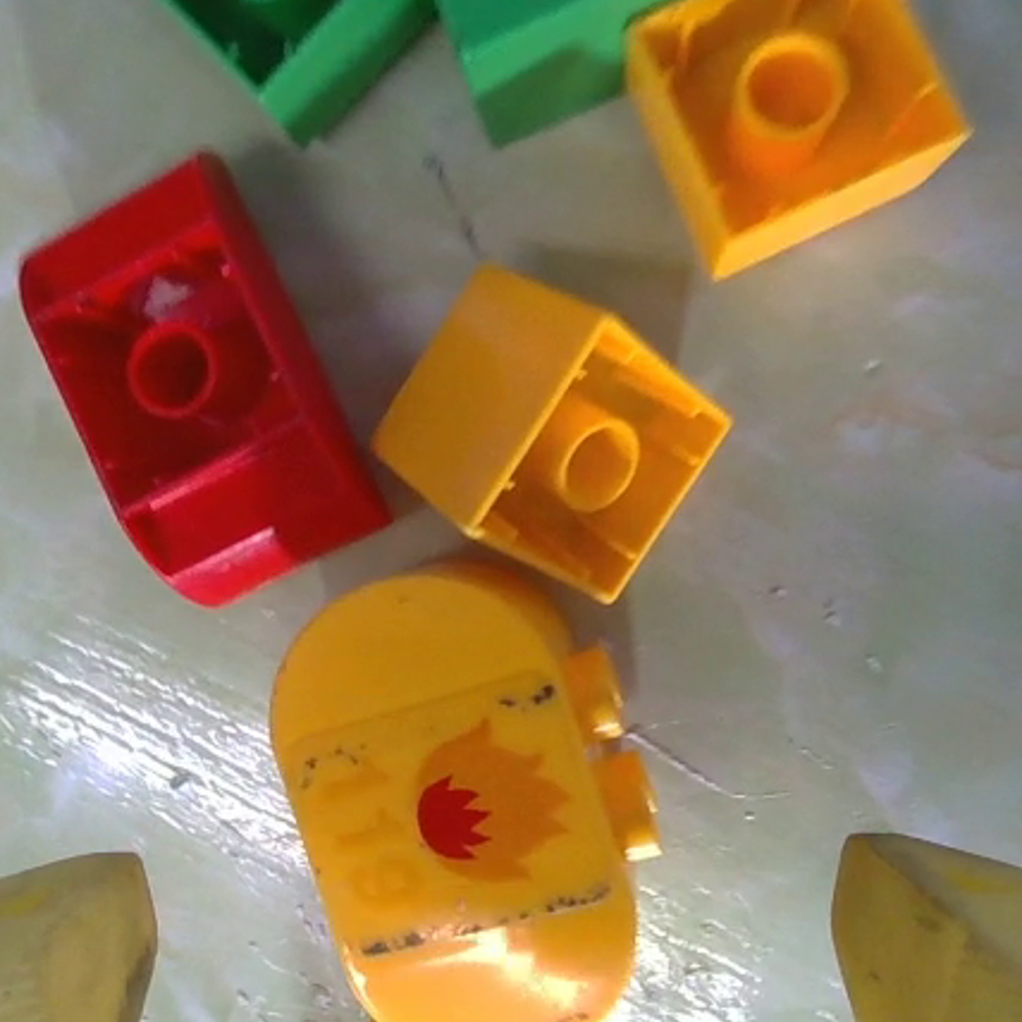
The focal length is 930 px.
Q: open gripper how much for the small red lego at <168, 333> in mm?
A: It measures about 35 millimeters.
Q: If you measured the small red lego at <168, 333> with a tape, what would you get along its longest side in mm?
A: Estimated 58 millimeters.
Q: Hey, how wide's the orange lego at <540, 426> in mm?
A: Best guess: 41 millimeters.
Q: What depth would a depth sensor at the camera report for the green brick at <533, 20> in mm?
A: I'd estimate 111 millimeters.
